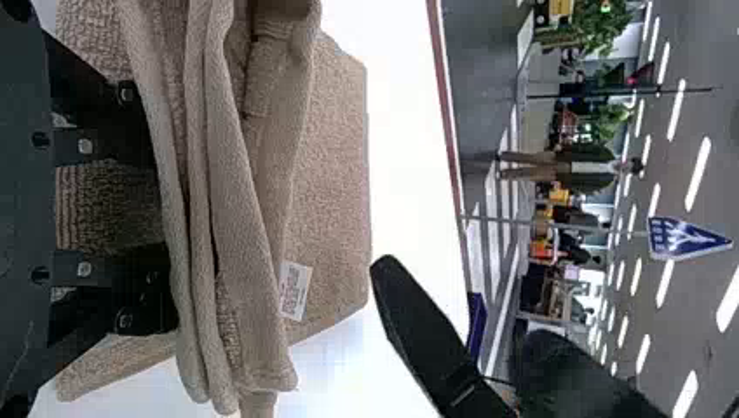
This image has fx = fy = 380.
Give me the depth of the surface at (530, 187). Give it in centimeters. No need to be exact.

Estimated at 820 cm.

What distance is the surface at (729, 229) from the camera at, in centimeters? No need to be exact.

The depth is 454 cm.

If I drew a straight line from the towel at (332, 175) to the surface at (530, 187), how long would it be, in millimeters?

Looks like 8638 mm.

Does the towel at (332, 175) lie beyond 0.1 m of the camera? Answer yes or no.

yes

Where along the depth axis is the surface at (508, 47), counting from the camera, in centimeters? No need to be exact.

Close to 525 cm.

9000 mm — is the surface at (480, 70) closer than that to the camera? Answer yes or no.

yes

